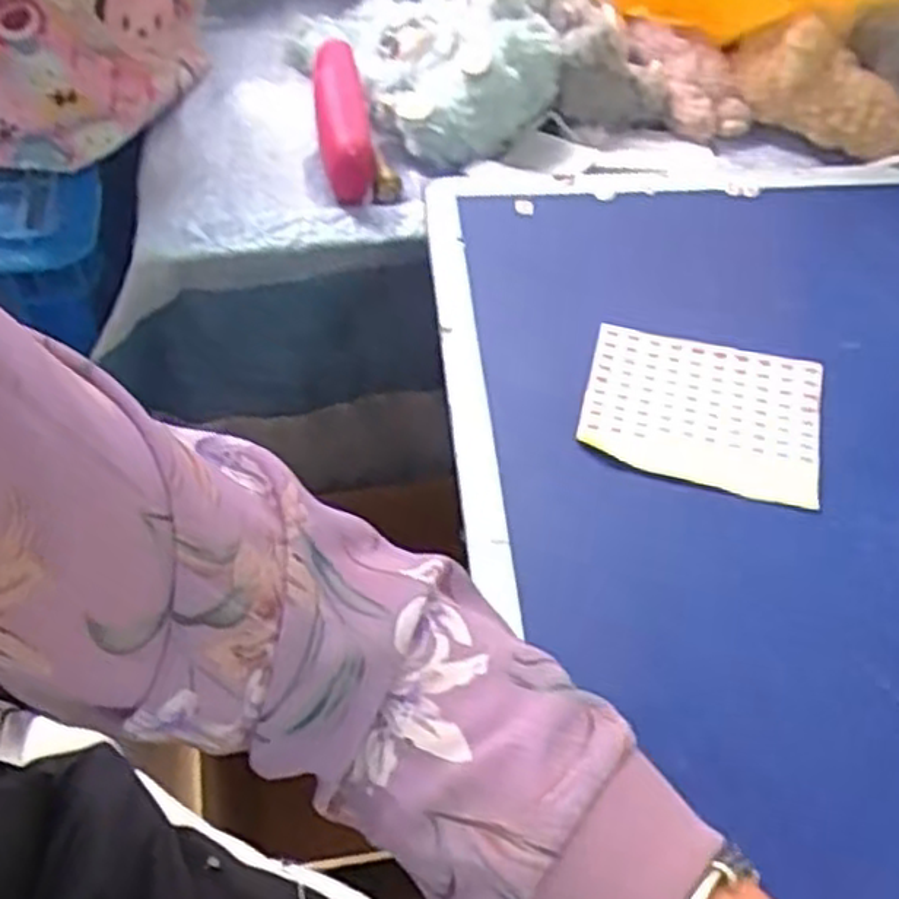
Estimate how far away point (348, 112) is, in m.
0.65
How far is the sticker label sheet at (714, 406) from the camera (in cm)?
51.1
